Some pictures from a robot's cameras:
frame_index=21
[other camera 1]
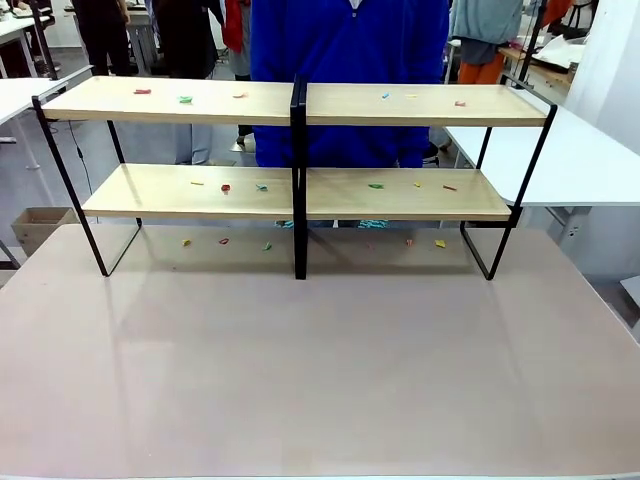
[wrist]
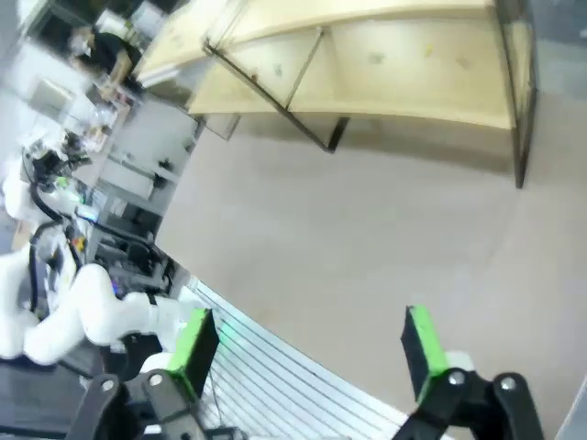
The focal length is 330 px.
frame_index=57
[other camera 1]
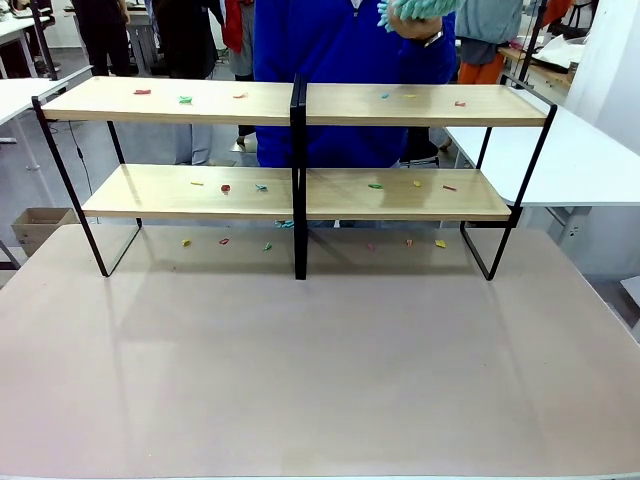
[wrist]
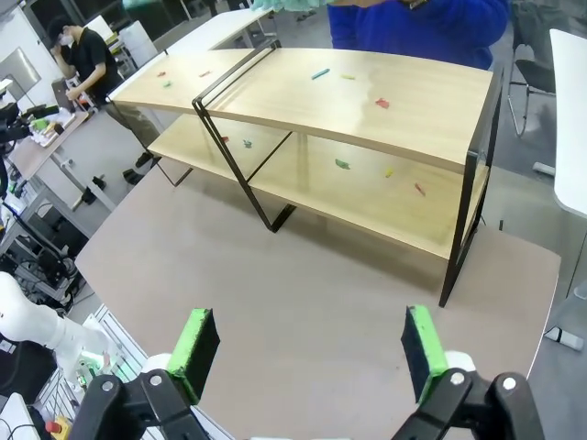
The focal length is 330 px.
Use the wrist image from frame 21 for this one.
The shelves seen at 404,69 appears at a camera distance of 0.436m.
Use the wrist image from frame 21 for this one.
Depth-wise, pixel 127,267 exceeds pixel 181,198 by 1.346m.
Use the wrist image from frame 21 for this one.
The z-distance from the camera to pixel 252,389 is 0.820m.
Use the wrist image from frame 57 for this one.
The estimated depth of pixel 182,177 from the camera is 0.979m.
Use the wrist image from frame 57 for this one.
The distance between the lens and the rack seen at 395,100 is 0.356m.
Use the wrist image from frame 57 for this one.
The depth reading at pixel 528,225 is 1.389m.
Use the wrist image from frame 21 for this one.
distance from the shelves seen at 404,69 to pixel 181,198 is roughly 0.815m
